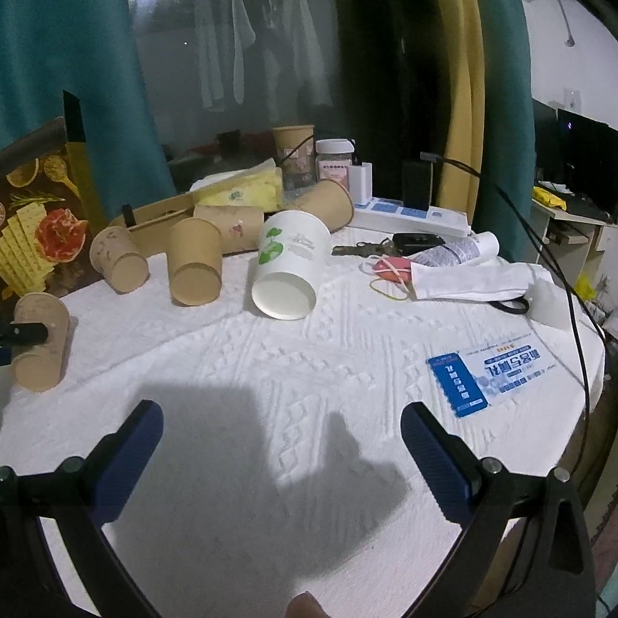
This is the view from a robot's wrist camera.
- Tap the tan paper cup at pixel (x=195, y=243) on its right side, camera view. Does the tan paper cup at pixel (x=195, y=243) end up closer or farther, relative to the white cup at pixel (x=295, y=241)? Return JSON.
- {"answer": "farther"}
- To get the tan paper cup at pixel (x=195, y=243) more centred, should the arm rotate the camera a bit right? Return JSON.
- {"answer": "no"}
